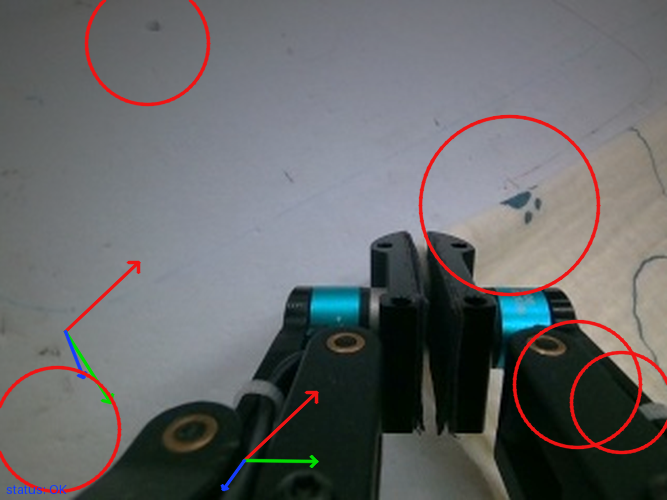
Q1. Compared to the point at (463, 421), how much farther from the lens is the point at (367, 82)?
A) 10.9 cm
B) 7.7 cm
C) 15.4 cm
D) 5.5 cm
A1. A

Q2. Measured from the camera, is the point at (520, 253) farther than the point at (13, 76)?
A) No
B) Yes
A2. A

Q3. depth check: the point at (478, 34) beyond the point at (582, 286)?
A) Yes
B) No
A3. A

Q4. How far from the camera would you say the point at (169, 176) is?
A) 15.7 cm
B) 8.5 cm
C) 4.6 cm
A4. A

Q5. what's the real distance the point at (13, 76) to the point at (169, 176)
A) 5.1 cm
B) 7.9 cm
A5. B

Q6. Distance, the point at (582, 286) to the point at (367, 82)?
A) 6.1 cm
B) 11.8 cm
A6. B

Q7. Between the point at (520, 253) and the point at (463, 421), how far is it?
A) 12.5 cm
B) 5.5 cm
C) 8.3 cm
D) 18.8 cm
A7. C

